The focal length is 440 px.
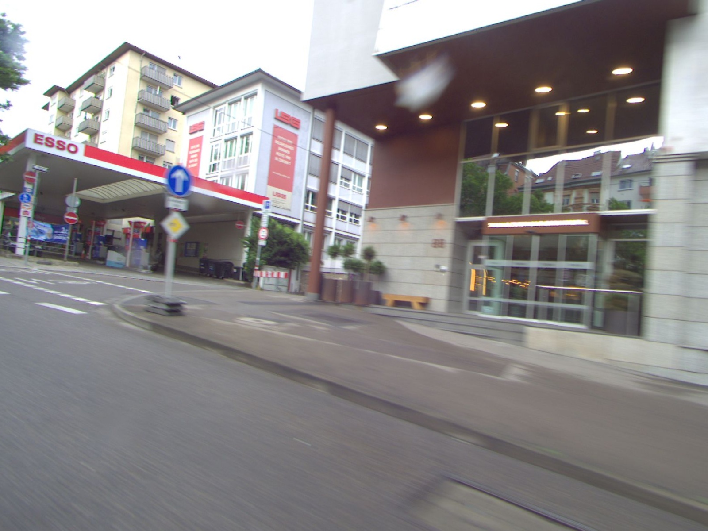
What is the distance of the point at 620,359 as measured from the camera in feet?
29.2

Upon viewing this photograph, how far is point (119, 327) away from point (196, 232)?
34.4 meters

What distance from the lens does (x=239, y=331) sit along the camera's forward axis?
25.7 ft

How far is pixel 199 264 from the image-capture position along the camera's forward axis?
39.7 meters

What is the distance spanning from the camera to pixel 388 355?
24.1 feet

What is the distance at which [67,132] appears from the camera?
221ft

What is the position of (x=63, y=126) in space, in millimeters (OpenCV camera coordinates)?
(-42554, -19587, 65934)

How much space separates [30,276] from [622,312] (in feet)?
58.6

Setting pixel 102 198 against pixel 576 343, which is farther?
pixel 102 198

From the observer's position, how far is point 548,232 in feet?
40.3

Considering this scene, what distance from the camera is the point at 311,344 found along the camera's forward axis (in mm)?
7374

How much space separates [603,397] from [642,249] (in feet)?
160

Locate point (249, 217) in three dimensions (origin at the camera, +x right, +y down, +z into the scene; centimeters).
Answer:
(-796, -350, 3382)

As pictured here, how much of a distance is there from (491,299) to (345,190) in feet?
105

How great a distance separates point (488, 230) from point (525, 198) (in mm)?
1391

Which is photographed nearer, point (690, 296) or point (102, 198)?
point (690, 296)

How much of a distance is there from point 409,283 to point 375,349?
27.0ft

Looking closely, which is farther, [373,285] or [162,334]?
[373,285]

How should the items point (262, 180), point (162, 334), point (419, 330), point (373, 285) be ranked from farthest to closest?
point (262, 180), point (373, 285), point (419, 330), point (162, 334)

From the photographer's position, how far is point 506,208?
55.3 meters

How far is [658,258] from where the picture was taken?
8717 millimetres

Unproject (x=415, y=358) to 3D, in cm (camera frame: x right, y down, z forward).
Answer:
(105, 152, 738)

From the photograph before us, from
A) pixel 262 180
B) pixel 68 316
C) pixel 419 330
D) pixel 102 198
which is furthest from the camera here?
pixel 102 198
